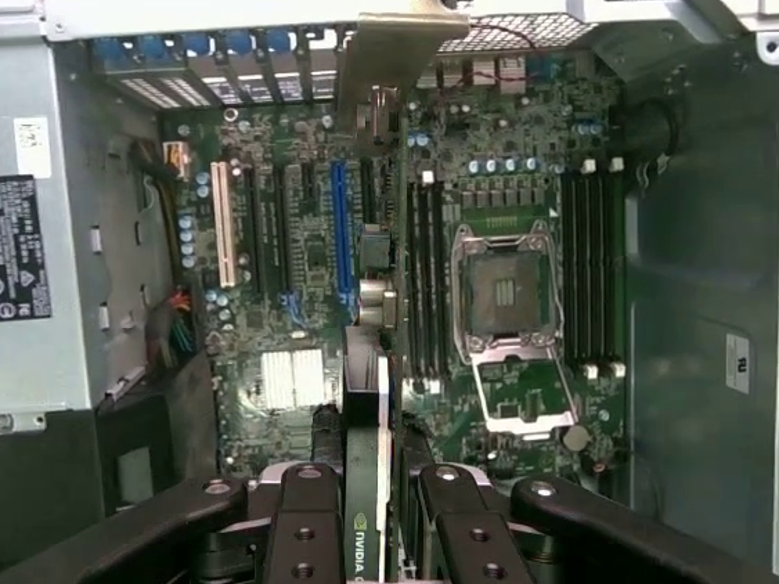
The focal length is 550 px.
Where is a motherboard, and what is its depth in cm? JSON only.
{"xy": [514, 386], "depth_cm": 40.3}
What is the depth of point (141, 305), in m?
0.33
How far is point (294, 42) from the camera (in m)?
0.27
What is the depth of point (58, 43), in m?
0.24
